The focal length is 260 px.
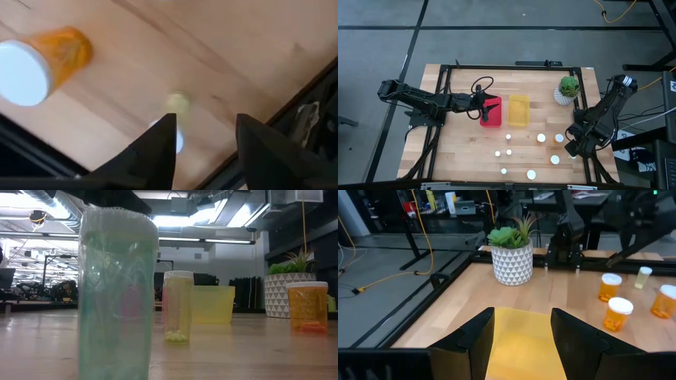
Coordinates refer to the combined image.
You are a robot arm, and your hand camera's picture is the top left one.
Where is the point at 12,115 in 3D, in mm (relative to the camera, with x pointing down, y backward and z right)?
(20, -269, -159)

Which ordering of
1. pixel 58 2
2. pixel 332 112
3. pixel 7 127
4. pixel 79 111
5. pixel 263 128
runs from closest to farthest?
1. pixel 263 128
2. pixel 332 112
3. pixel 58 2
4. pixel 79 111
5. pixel 7 127

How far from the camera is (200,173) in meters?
0.259

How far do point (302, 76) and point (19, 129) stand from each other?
280 millimetres

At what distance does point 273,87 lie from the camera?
0.209m

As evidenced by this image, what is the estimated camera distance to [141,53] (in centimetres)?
21.6

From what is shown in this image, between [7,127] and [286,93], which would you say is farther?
[7,127]

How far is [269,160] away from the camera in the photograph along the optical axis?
2.88 inches

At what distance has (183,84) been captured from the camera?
0.221m

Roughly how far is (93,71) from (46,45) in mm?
62

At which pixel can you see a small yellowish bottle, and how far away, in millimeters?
(176, 102), 227 millimeters

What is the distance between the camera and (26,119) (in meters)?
0.268

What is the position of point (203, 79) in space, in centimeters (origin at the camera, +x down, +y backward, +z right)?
(-1.3, -21.6, 3.0)

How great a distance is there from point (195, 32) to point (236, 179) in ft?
0.452

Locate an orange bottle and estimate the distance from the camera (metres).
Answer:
(38,67), 0.159 metres

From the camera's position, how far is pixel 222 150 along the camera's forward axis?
242mm

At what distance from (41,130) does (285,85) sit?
242 mm

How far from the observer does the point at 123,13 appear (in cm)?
20.4

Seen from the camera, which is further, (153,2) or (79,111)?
(79,111)
